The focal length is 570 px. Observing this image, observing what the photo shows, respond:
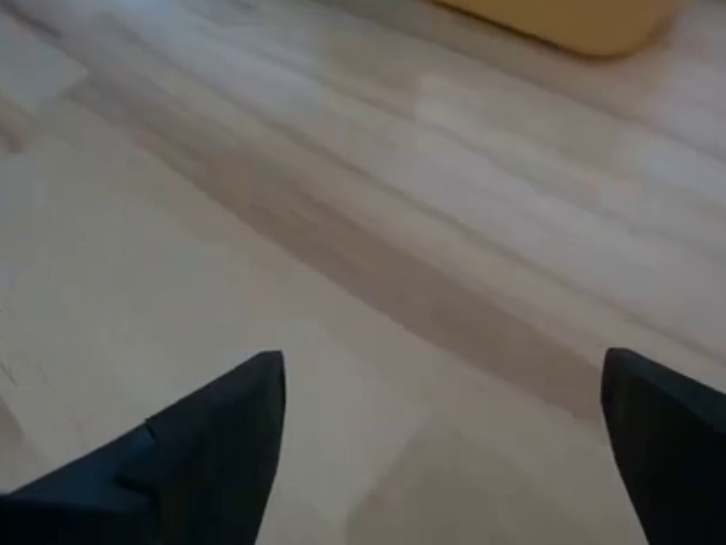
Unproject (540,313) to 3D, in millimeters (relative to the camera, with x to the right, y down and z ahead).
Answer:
(63, 14, 201)

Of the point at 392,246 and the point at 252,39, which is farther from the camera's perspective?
the point at 252,39

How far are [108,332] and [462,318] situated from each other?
131 mm

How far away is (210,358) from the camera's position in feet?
0.67

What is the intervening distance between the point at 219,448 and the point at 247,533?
0.77 inches

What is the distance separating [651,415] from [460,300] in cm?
12.3

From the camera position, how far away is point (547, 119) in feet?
0.85

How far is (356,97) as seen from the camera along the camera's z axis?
0.923ft

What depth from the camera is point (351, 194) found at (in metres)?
0.24

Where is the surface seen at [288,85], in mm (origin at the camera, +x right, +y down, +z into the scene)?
(-38, -95, 293)

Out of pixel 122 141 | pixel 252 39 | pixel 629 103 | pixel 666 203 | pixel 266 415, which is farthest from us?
pixel 252 39

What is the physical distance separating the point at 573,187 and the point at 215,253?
0.486 ft

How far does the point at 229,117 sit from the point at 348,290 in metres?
0.12

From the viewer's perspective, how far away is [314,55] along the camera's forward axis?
0.31 m

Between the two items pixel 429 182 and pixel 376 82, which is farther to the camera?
pixel 376 82

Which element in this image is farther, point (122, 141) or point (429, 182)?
point (122, 141)

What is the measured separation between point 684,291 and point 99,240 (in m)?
0.23

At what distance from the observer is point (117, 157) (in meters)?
0.28

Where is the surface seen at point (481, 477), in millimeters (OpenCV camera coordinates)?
(36, 61, 171)

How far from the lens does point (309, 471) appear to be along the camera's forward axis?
7.02 inches

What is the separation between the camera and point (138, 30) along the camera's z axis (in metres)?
0.34

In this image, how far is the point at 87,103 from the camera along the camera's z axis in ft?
0.99

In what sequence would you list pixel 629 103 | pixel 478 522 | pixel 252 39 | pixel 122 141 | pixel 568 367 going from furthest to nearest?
pixel 252 39
pixel 122 141
pixel 629 103
pixel 568 367
pixel 478 522
